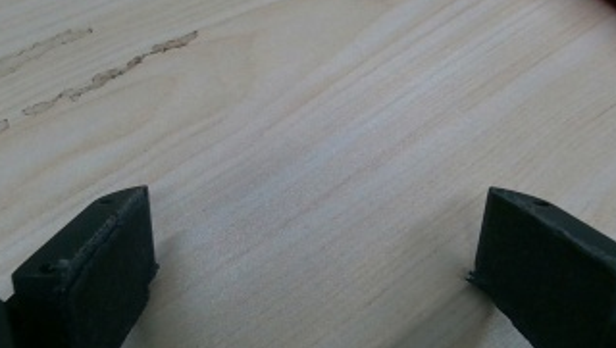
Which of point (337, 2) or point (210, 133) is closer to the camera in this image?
point (210, 133)

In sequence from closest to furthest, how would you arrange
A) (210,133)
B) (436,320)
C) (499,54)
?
(436,320), (210,133), (499,54)

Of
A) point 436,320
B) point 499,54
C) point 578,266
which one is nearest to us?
point 578,266

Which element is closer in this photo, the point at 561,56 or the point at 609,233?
the point at 609,233

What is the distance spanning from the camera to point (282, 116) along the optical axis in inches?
4.98

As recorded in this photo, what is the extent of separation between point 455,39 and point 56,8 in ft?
0.463

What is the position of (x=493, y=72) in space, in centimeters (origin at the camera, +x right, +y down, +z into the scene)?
(6.0, -3.3, 14.1)

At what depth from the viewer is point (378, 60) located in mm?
140

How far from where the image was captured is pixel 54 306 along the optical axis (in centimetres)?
5.8

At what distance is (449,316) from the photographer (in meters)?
0.101

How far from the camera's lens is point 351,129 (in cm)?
12.6

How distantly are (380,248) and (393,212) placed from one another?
0.011 m

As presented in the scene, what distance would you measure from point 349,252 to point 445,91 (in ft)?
0.207

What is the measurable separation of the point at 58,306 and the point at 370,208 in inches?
3.05

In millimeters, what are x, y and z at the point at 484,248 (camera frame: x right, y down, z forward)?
(37, 16, 91)

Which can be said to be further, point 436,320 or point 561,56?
point 561,56

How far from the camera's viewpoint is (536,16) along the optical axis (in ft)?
0.510

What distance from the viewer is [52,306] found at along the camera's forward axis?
5.8 centimetres

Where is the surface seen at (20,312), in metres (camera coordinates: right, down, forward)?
(-0.042, 0.020, 0.058)

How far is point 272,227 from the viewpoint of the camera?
0.357 ft

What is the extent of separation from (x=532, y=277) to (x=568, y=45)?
10.6 cm

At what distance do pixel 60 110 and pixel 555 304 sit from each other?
13.4 cm

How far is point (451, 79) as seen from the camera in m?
0.138
